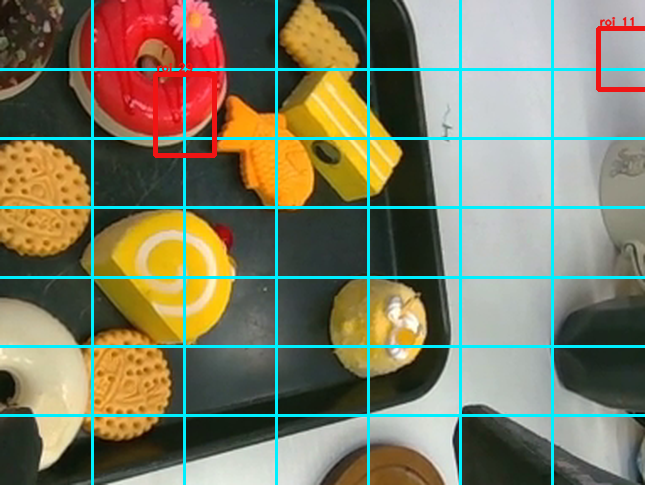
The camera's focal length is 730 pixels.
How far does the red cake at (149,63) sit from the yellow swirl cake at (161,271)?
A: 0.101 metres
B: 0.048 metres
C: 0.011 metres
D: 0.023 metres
A
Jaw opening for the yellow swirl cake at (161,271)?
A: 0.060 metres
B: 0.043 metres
A
